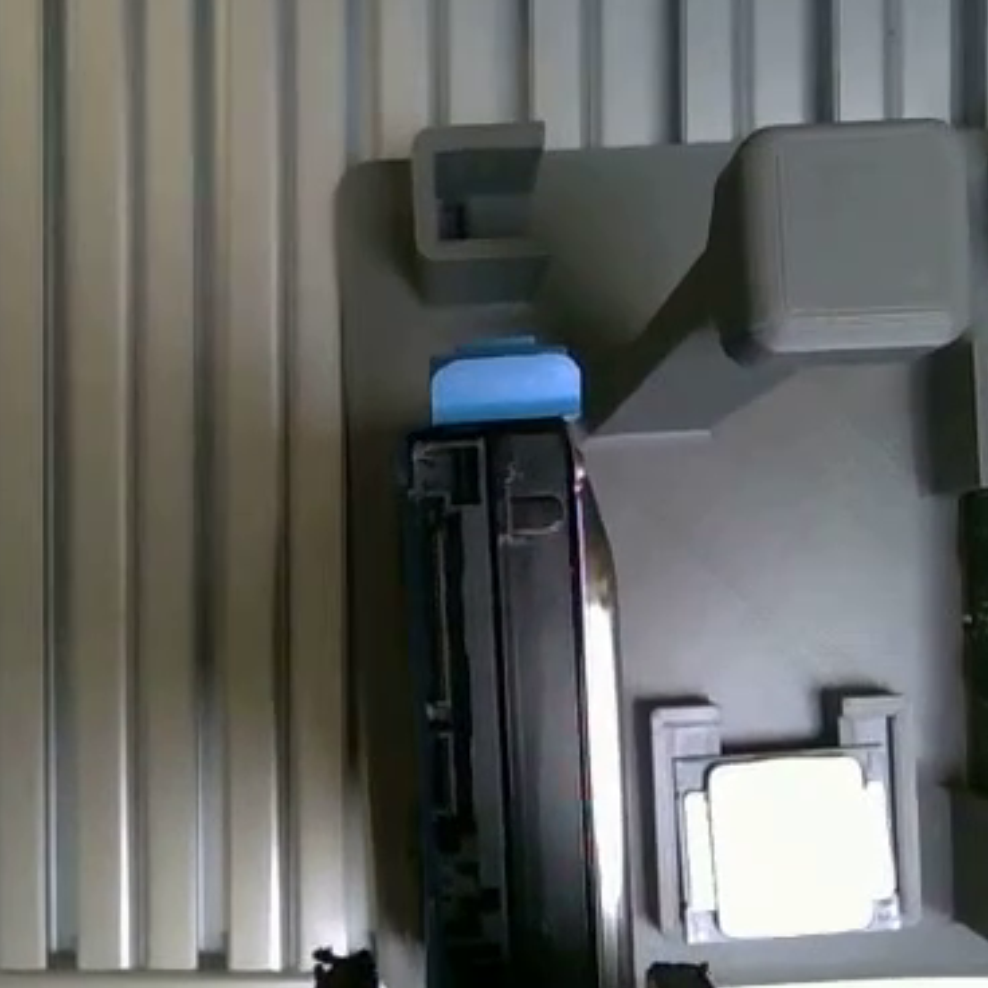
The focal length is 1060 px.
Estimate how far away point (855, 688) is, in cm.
26.7
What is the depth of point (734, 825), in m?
0.25
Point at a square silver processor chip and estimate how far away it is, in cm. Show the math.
Pixel: (790, 852)
Edges: (686, 853), (890, 839)
Size in the image = sqrt((890 - 686)^2 + (853 - 839)^2) = 204 px
True size ≈ 4.9 cm
Distance from the camera = focal length * true size / size in the image = 1060 * 4.9 / 204 = 25.5 cm
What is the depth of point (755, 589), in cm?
26.7
